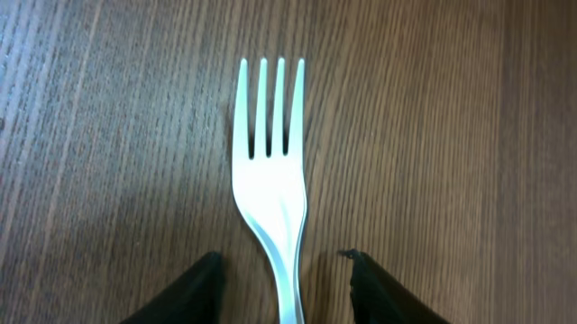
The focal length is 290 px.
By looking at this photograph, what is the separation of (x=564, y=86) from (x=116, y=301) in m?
0.256

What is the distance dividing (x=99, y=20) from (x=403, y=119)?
0.123 metres

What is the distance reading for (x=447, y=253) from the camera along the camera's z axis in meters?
0.137

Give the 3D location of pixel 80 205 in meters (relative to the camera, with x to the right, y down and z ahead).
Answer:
(-0.064, 0.013, 0.089)

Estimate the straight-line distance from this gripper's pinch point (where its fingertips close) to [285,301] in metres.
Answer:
0.018

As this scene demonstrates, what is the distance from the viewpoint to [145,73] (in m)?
0.098

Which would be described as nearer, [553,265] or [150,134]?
[150,134]

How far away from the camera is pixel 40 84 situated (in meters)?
0.088

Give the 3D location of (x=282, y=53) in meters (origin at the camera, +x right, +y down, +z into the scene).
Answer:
(-0.003, -0.043, 0.116)

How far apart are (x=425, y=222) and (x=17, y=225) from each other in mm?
150

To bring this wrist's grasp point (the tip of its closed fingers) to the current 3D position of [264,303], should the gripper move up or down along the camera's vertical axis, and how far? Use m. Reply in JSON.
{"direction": "down", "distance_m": 0.018}

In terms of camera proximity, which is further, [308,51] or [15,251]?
[308,51]

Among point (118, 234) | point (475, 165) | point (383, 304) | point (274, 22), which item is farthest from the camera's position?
point (475, 165)

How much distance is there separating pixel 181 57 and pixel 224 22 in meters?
0.022

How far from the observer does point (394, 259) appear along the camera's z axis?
0.126 metres

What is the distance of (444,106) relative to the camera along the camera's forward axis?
14.3cm

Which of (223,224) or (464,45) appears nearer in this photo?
(223,224)

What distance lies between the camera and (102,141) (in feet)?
0.304

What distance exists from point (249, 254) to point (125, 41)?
8.4cm

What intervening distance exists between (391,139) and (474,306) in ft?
0.301

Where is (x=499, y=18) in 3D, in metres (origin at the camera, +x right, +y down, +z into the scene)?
(0.117, -0.081, 0.162)

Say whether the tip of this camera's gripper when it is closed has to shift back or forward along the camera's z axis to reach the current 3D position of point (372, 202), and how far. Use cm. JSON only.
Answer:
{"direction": "forward", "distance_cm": 2.9}

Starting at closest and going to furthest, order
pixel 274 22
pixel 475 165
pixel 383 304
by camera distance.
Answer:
pixel 383 304 < pixel 274 22 < pixel 475 165

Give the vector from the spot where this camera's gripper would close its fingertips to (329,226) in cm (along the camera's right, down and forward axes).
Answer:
(1.7, -0.8, 2.2)

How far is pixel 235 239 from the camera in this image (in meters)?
0.104

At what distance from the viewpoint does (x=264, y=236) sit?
4.08 inches

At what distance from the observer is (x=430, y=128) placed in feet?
0.454
